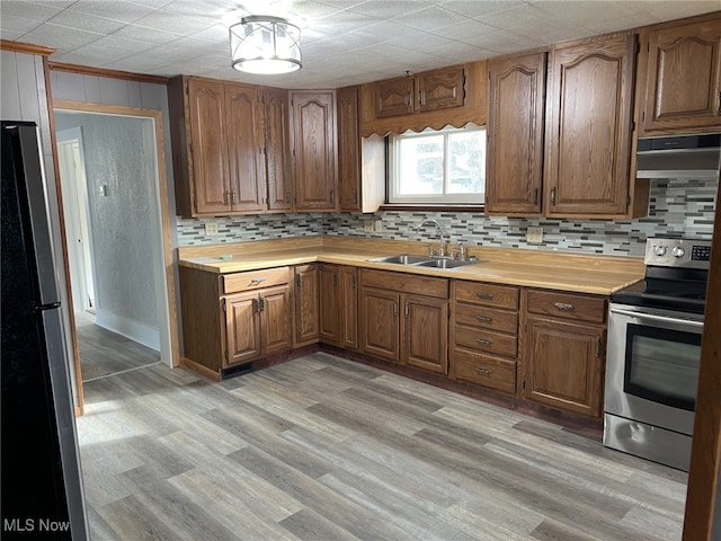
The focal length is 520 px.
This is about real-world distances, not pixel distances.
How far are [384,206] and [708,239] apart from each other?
243cm

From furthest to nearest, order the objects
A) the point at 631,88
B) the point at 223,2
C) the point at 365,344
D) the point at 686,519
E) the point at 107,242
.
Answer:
the point at 107,242 > the point at 365,344 > the point at 631,88 > the point at 223,2 > the point at 686,519

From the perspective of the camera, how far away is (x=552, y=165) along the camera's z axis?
10.6 feet

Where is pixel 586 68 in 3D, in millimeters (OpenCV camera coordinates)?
(1315, -1177, 3037)

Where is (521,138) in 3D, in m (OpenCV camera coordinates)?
(1.04, -0.86, 3.37)

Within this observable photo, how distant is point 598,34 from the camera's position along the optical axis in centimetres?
293

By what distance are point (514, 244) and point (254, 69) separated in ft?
7.09

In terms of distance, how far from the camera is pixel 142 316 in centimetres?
485

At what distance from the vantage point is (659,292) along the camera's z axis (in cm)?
271

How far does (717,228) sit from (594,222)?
9.68ft

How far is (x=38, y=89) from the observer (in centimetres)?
303

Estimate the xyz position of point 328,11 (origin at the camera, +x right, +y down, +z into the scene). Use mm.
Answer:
(-151, -1220, 2461)

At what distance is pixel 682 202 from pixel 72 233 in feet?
20.1

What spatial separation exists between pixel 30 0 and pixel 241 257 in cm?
241

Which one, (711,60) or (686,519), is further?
(711,60)

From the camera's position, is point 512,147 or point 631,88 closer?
point 631,88

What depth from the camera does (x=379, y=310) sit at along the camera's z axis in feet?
13.1

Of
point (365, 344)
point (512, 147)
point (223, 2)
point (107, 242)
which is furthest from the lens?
point (107, 242)

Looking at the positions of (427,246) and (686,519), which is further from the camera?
(427,246)

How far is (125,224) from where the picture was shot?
4.77 metres

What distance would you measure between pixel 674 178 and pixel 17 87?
12.2ft

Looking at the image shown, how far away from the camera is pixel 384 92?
4078 mm

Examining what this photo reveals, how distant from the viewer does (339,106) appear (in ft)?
14.5
